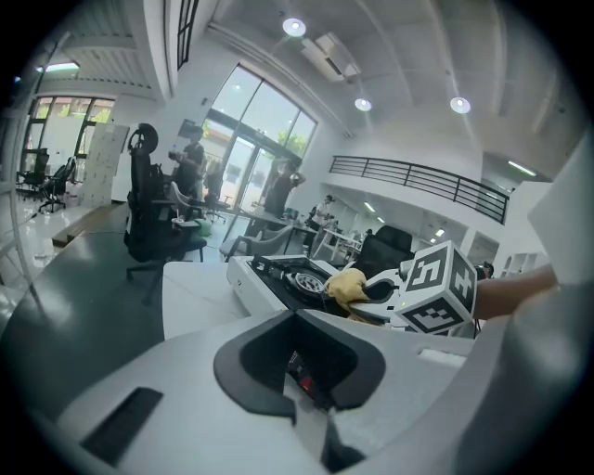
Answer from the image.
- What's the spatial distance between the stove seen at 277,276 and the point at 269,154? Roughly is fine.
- 16 feet.
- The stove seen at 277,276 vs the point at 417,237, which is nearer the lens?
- The stove seen at 277,276.
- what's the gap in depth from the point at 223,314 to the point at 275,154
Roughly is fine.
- 13 feet.
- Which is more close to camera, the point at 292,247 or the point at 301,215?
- The point at 292,247.
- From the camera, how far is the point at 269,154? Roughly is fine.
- 14 feet.
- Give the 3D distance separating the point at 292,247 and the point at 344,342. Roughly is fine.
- 11 feet.
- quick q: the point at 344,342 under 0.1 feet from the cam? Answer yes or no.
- No.
